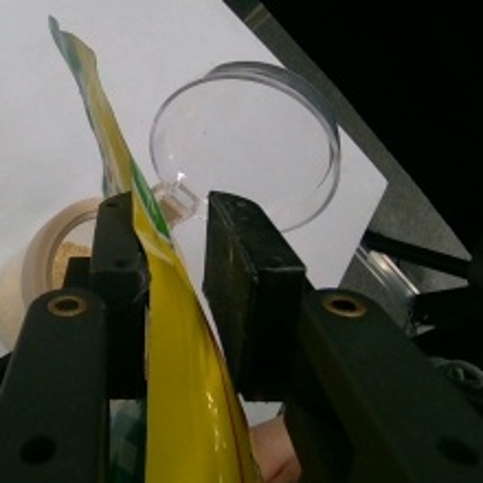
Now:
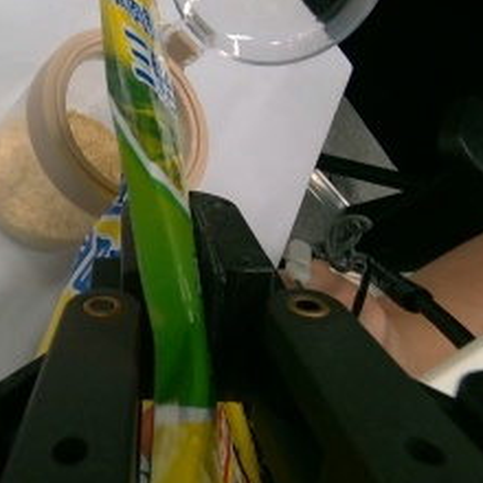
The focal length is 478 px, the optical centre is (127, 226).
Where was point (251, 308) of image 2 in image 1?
on the gripper
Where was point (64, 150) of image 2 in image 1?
hidden
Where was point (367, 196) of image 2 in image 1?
[441, 285]
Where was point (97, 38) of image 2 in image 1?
[91, 206]
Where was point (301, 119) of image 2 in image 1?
[327, 238]
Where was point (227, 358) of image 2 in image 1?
on the gripper
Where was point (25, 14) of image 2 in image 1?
[55, 149]
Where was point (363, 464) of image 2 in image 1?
on the gripper
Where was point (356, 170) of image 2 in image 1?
[425, 258]
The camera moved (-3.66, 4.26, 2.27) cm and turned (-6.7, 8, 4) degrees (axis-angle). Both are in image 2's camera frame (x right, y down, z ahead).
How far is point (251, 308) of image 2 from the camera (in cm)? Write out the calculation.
Same point in image 1: it moves with the camera, so can't triangulate
Depth by eye ≈ 7.9 cm
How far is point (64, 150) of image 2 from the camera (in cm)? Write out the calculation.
Same point in image 1: hidden, so can't triangulate
Depth by eye ≈ 17.4 cm
